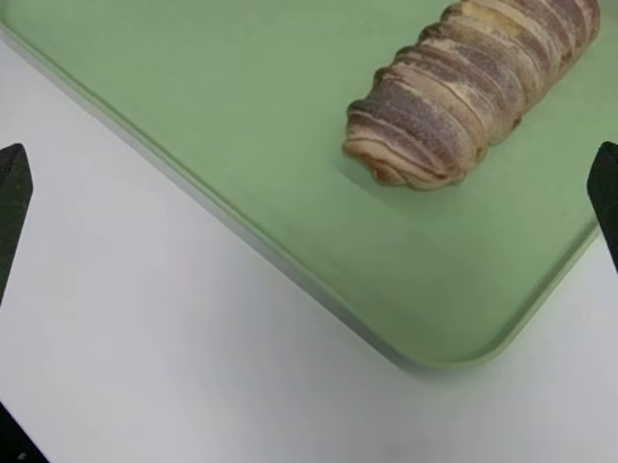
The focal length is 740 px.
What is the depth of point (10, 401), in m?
0.360
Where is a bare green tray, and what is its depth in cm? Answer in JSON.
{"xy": [220, 26], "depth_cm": 44.4}
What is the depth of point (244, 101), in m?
0.416
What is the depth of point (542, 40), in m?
0.358
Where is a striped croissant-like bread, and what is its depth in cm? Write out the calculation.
Position in the image: (467, 79)
Edge pixels: (427, 27), (518, 123)
Size in the image = √((518 − 427)² + (123 − 27)²) = 132 px
Actual size ≈ 6.6 cm
Depth = focal length × actual size / size in the image = 740 × 6.6 / 132 = 37.0 cm
